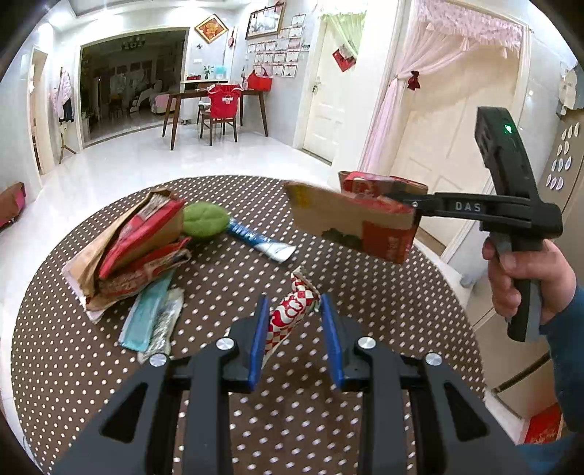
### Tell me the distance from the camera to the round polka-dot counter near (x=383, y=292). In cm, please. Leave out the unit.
22.0

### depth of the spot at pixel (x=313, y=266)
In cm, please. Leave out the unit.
23.5

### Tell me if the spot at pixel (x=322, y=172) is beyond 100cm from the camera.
yes

